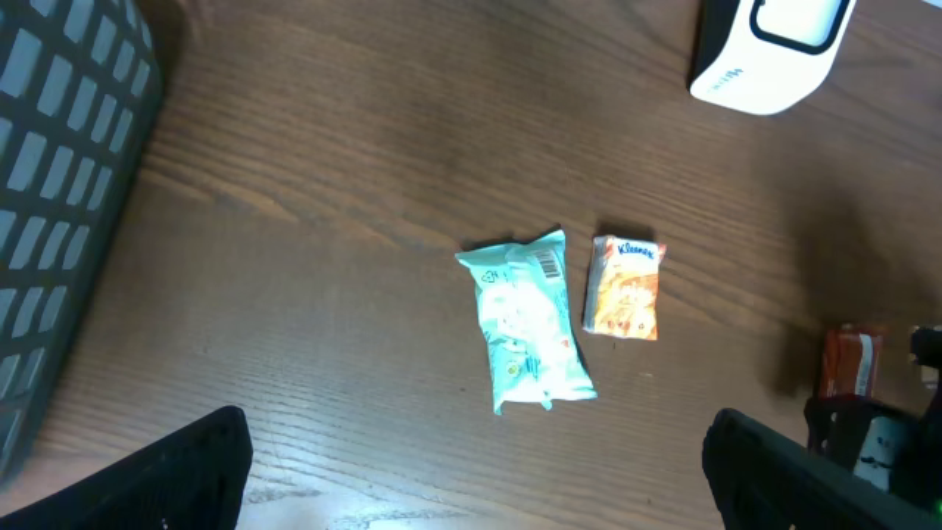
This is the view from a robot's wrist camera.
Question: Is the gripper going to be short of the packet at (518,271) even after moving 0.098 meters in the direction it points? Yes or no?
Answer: Yes

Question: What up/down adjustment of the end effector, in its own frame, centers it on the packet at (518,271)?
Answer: 0.079 meters down

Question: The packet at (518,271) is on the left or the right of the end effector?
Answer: Right

